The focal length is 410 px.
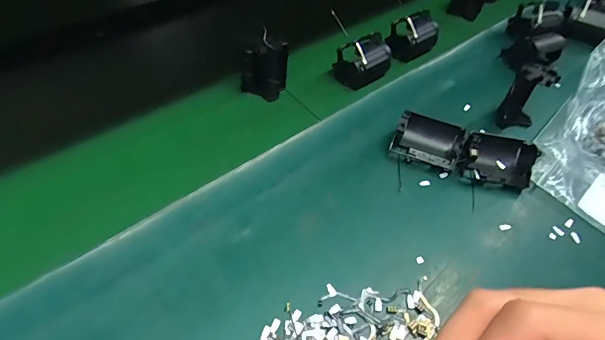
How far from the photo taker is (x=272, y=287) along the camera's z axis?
0.346 meters

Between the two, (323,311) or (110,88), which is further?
(110,88)

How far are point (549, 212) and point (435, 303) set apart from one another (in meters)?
0.174

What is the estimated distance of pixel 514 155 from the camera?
1.465 ft

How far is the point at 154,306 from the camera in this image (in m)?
0.324

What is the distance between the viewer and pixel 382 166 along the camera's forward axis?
0.437 meters

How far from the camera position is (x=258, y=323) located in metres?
0.323

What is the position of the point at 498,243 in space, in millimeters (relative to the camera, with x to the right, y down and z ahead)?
(192, 72, 398)

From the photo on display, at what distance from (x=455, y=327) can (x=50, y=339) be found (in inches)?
11.25

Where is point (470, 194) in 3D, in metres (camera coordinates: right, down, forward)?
(0.176, 0.026, 0.425)

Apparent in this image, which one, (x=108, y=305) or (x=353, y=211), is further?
(x=353, y=211)

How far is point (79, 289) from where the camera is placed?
31.9 cm

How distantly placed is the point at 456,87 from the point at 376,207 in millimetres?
235

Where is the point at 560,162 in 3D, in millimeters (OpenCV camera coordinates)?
(286, -9, 449)

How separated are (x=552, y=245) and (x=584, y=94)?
0.244m

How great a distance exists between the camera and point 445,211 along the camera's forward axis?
0.413m

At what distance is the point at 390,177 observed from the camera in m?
0.429

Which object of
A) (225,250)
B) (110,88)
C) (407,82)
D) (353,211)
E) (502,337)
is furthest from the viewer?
(110,88)

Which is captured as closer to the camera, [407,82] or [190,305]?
[190,305]

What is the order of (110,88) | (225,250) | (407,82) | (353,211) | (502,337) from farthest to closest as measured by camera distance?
(110,88) > (407,82) > (353,211) > (225,250) > (502,337)

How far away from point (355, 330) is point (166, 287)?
158 mm

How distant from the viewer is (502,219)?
1.343 ft

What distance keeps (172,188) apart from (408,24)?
1.260ft
